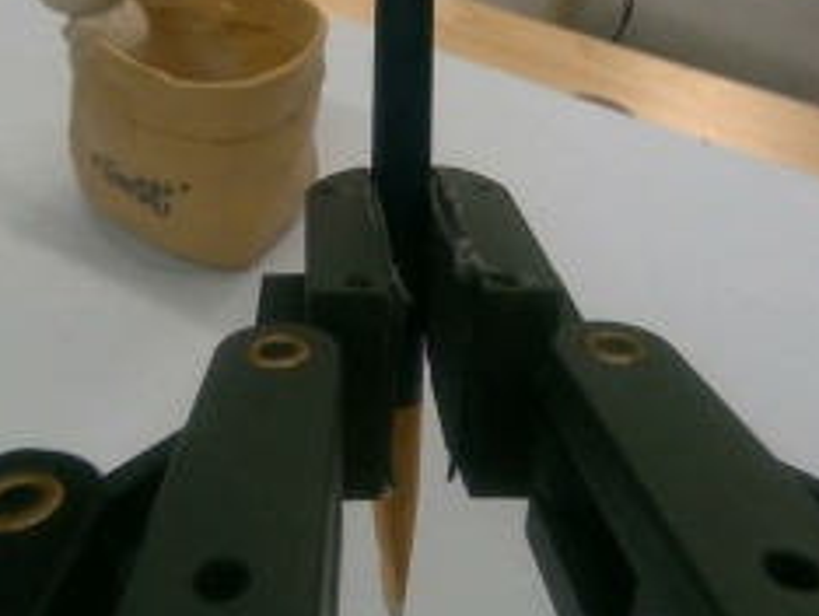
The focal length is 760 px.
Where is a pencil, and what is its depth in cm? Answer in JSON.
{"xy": [400, 180], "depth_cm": 9.1}
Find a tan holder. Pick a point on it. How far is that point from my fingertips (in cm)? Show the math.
Where the fingertips would meet: pixel (406, 303), depth: about 11.2 cm
Tan holder: pixel (194, 110), depth: about 21.2 cm
Ahead = object depth - fingertip depth = 21.2 - 11.2 = 10.0 cm
Right of the fingertips: about -5.1 cm
Down from the fingertips: about -4.8 cm
Total distance = sqrt(ahead^2 + right^2 + down^2) = sqrt(10.0^2 + (-5.1)^2 + (-4.8)^2) = 12.2 cm
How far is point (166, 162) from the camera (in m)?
0.228
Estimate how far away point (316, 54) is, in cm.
22.6
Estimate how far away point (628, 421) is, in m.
0.063
